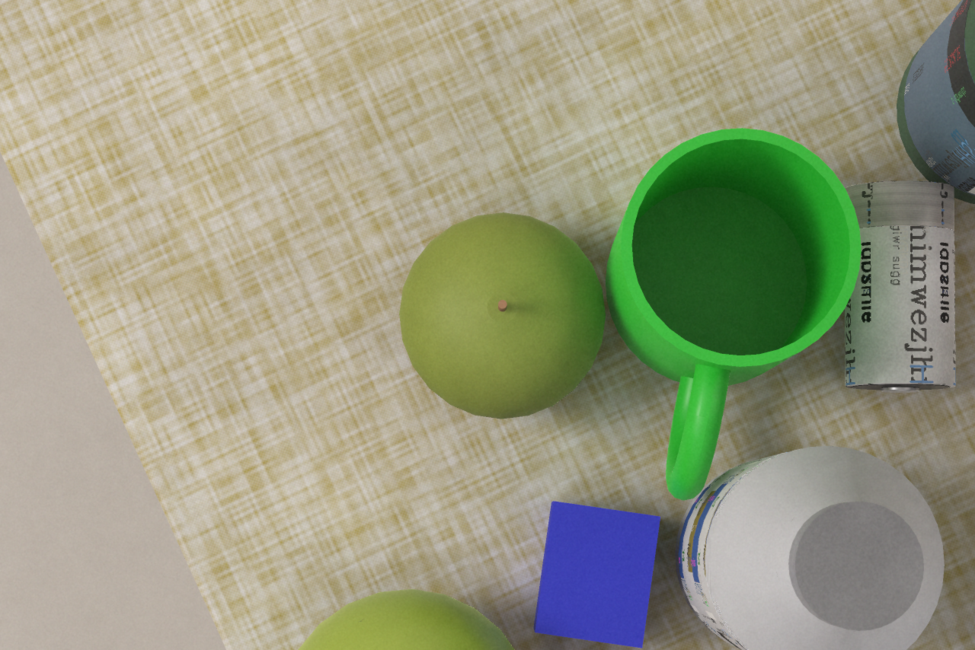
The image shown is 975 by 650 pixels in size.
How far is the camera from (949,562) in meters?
0.752

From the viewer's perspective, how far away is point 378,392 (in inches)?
29.80

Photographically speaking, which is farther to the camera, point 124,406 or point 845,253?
point 124,406

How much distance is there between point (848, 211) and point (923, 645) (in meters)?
0.160

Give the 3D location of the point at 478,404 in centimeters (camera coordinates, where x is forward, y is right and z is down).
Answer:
(71.6, -0.3, 2.3)

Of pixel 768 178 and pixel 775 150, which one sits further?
pixel 768 178

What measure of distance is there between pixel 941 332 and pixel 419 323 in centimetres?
15.6

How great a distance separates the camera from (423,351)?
0.713m

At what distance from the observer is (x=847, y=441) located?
755mm

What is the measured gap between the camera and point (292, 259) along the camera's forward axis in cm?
76.0

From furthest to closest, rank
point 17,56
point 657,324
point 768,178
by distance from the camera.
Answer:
1. point 17,56
2. point 768,178
3. point 657,324

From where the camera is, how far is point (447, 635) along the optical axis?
0.692 meters

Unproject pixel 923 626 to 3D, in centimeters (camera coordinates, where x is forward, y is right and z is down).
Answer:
(62.1, 11.1, 7.7)

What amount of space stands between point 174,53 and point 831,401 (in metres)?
0.232

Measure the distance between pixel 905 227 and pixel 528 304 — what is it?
117 mm

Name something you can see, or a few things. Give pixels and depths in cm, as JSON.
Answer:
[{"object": "block", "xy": [596, 574], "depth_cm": 72.2}, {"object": "mug", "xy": [728, 274], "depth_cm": 75.5}]

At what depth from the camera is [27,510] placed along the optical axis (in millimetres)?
1377

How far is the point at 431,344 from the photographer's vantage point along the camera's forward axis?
71.0 cm
